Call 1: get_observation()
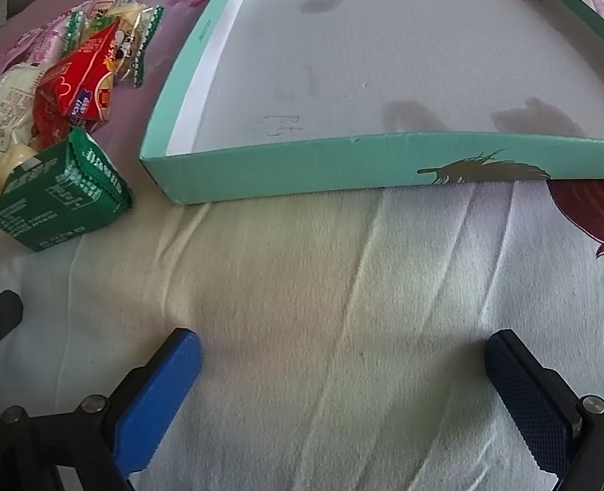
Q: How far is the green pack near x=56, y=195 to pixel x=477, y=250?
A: 168 mm
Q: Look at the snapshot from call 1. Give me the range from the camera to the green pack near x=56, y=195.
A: 114 mm
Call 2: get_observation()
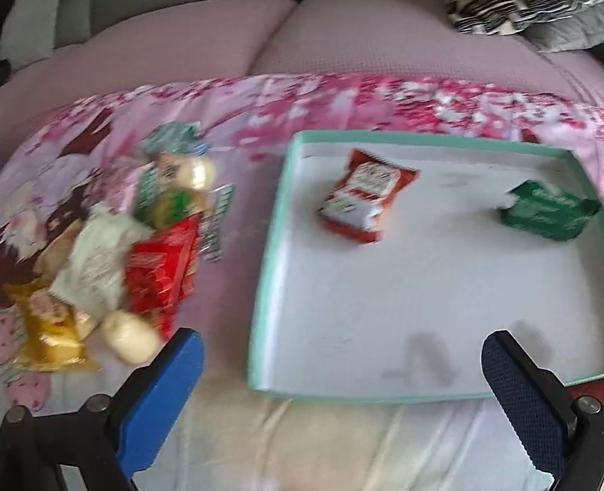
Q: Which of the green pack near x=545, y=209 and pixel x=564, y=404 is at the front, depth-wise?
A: Pixel x=564, y=404
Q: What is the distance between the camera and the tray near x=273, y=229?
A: 246 mm
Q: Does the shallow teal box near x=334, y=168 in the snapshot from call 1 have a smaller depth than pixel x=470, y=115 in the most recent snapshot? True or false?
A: True
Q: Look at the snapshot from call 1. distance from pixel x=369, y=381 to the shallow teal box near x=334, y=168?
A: 71 mm
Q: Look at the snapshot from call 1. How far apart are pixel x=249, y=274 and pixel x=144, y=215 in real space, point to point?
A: 59 mm
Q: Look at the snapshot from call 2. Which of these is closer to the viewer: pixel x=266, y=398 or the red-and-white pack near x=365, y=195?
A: Pixel x=266, y=398
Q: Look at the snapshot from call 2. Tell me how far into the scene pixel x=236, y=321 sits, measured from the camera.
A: 242 mm
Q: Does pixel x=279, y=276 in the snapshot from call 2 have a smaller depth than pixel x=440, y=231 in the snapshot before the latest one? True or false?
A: False
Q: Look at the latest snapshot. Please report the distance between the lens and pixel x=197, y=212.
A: 241 mm
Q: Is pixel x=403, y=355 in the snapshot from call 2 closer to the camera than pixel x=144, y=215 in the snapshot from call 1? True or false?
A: False
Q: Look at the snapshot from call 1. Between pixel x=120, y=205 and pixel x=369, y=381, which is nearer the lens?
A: Pixel x=369, y=381
